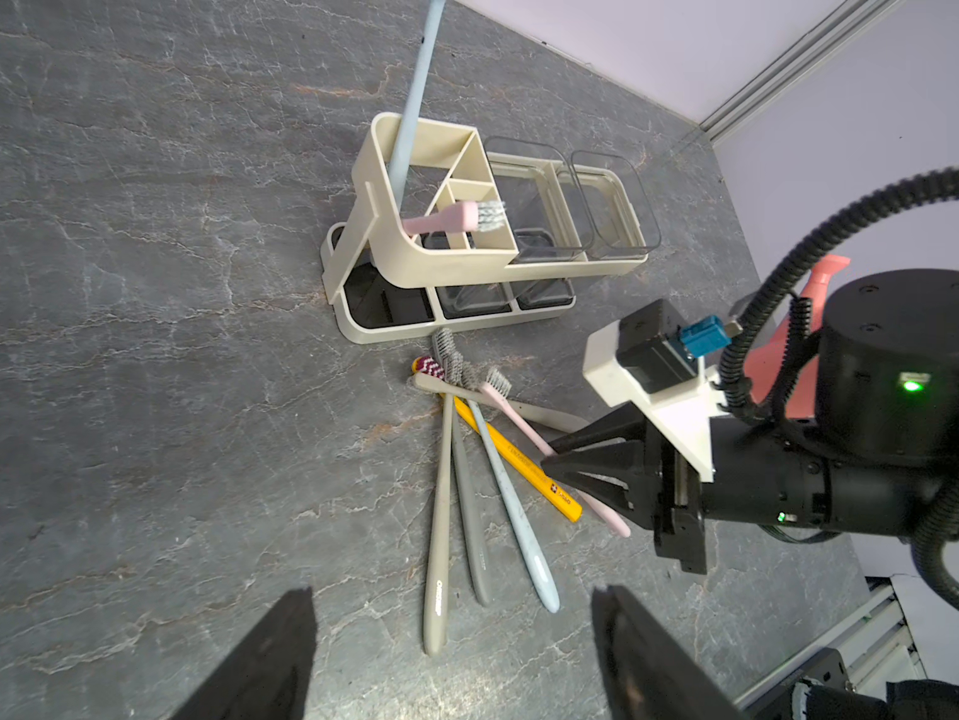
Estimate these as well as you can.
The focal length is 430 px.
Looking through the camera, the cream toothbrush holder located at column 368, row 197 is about 22.3 centimeters away.
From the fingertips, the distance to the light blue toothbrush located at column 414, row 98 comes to 21.8 centimeters.
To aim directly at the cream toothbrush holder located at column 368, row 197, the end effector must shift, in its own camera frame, up.
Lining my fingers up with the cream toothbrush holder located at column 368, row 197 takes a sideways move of 4.1 centimeters to the left.
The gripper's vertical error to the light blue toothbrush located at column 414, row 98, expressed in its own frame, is 10.7 centimeters up.
